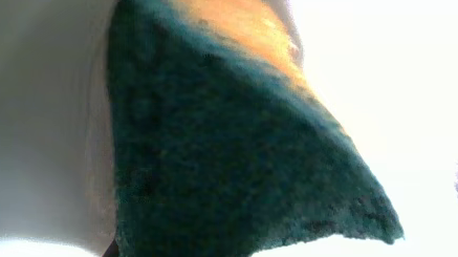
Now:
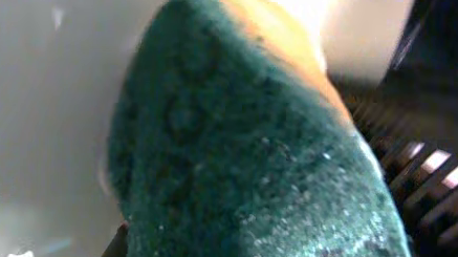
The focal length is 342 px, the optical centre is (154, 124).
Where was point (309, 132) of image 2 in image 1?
moved
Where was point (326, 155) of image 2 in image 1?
moved
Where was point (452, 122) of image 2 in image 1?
out of view
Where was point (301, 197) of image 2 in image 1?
moved
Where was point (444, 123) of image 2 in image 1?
out of view
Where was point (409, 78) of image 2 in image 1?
moved
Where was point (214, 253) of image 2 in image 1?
on the gripper
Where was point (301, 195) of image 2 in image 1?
moved
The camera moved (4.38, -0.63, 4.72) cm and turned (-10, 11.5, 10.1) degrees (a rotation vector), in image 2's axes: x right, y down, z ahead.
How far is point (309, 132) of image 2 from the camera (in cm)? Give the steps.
In image 1: it moved, so can't triangulate
Estimated depth ~ 5.7 cm
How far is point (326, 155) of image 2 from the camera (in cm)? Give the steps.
In image 1: it moved, so can't triangulate
Estimated depth ~ 5.6 cm
